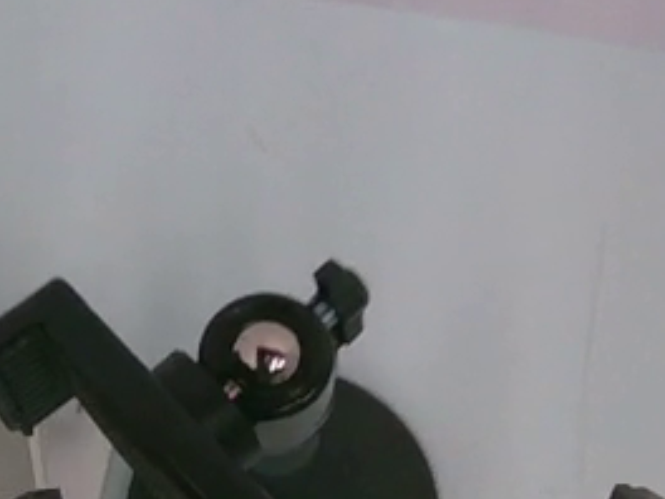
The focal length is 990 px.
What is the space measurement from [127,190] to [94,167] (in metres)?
0.017

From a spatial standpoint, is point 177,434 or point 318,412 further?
point 318,412

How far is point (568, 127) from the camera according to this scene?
1.395ft

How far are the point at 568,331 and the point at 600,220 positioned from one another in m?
0.052

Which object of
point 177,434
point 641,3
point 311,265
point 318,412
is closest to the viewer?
point 177,434

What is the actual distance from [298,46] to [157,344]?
0.483ft

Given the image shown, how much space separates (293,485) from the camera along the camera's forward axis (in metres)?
0.337

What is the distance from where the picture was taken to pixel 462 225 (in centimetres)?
40.3

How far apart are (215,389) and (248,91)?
0.874 ft

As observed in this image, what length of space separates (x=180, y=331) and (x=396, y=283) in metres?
0.087

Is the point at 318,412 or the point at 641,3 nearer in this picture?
the point at 318,412

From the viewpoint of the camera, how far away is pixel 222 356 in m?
0.186

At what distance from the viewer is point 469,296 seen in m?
0.389

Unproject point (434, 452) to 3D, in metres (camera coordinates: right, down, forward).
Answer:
(0.038, 0.076, 0.360)

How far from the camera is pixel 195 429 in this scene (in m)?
0.170

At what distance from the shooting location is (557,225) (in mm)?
404

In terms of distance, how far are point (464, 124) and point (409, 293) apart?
8.2 cm

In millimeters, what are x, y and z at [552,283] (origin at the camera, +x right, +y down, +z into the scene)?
(88, 14, 393)

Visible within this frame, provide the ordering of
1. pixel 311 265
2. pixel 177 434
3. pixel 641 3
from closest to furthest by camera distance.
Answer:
pixel 177 434
pixel 311 265
pixel 641 3

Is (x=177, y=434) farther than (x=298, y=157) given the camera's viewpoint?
No

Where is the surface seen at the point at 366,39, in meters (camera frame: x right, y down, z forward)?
(0.015, -0.090, 0.442)

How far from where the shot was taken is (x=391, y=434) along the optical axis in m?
0.352

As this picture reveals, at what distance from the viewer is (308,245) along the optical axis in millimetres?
397
